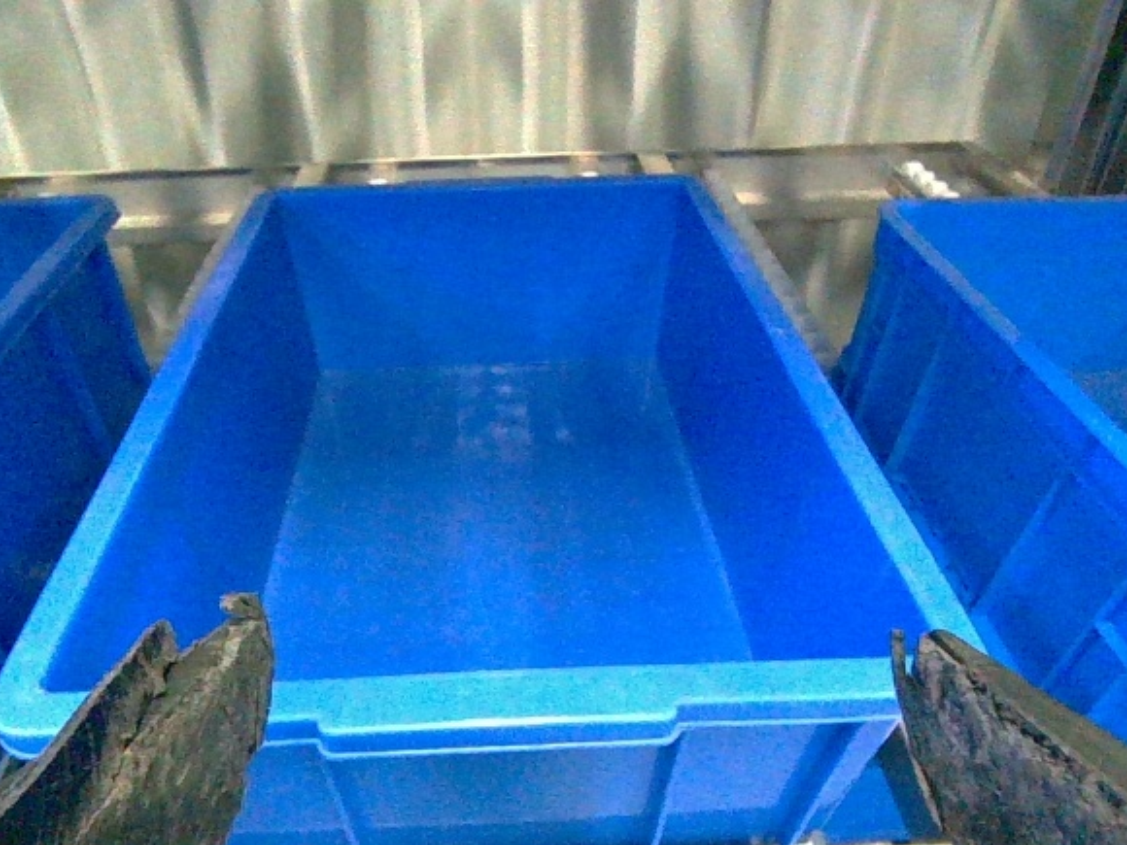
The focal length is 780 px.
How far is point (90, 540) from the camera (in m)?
0.320
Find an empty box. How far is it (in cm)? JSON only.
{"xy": [482, 704], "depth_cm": 26.1}
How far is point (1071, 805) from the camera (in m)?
0.073
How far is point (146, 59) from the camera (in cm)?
100.8
